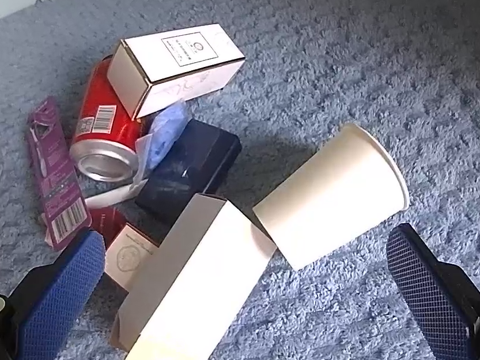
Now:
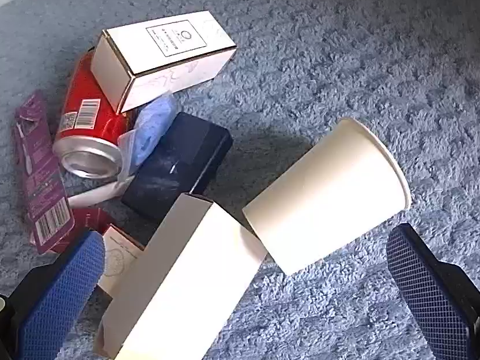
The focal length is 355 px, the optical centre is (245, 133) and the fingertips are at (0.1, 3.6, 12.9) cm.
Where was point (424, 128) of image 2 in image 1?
[421, 135]
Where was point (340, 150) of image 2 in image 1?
[343, 154]
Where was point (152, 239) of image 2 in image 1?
[167, 237]
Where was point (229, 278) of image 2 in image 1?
[238, 273]
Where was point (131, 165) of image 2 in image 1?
[145, 168]
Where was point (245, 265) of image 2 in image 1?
[255, 260]
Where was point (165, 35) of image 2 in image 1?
[179, 46]
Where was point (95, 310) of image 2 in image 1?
[107, 307]
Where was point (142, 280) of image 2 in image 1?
[156, 275]
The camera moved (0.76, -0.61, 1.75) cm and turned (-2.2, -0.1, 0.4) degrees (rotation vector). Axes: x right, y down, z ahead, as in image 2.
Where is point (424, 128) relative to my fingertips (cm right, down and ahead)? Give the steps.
Same point in image 1: (421, 135)
Lens distortion: too large to triangulate
Depth by eye ~ 27.4 cm
Right of the camera ~ 15.2 cm
Down from the camera ~ -0.3 cm
Offset = (right, down, depth) - fingertips = (15.2, -0.3, 27.4) - (0.1, 3.6, 12.9) = (15.1, -3.9, 14.5) cm
If I closed now, would that point be between the fingertips? no
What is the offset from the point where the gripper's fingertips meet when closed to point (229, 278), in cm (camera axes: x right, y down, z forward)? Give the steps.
Same point in image 1: (238, 273)
Lens distortion: small
With the camera's turn undone = (238, 273) rotated by (2.2, 0.1, -0.4) degrees = (240, 258)
Shift in y = 258 - 278 = -20 px
Pixels from centre = 258 - 133 = 125 px
Depth = (focal length * move down - pixels from centre * move ahead) / shift = (355 * (-0.61) - 125 * 1.75) / (-20) = (-216.55 - 218.75) / (-20) = -435.3 / (-20) = 21.8 cm
Right of the camera ~ -1.1 cm
Down from the camera ~ 9.5 cm
Offset = (right, down, depth) - fingertips = (-1.1, 9.5, 21.8) - (0.1, 3.6, 12.9) = (-1.2, 5.9, 8.9) cm
If I closed now, would that point be between the fingertips? no
